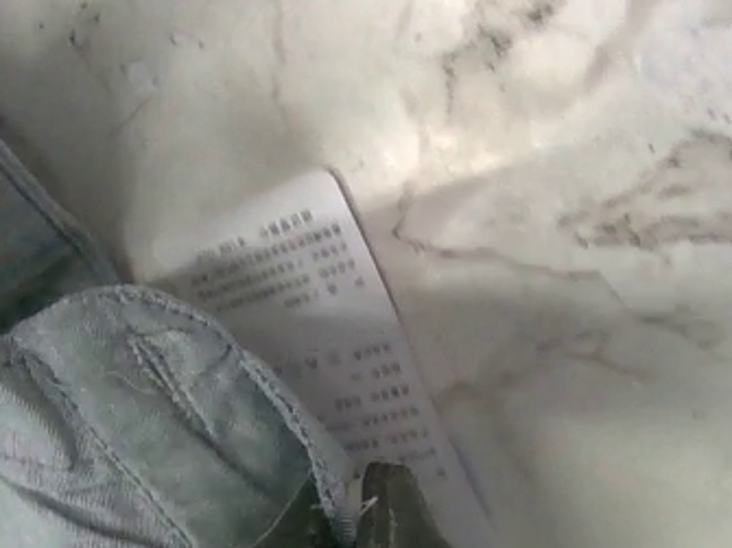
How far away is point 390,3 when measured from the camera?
147mm

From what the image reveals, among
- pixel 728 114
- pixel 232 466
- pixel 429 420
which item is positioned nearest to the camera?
pixel 728 114

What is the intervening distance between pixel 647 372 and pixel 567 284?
21 millimetres

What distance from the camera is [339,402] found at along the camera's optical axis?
0.18 meters

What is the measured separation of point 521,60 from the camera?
0.464 ft

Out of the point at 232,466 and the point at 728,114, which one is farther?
the point at 232,466

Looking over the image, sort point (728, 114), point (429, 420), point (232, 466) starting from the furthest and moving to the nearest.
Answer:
point (429, 420) → point (232, 466) → point (728, 114)

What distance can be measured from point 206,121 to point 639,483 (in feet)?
0.35

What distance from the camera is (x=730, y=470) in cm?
15.1

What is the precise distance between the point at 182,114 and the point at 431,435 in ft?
0.26

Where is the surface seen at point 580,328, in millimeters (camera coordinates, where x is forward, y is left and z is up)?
(153, -39, -10)

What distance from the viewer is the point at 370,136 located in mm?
157

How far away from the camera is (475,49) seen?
144 millimetres

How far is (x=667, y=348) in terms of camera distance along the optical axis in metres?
0.15

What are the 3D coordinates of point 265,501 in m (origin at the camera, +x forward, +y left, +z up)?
(0.152, 0.018, -0.041)

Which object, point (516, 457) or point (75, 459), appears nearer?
point (75, 459)

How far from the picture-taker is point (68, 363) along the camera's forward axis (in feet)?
0.48

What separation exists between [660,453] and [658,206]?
4.7 cm

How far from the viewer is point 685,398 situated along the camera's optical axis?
0.491 feet

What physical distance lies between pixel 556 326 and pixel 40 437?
9.2 cm

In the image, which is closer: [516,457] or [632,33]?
[632,33]

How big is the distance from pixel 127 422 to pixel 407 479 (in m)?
0.05

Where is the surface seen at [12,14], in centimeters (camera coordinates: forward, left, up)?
(18.0, 7.0, 5.1)
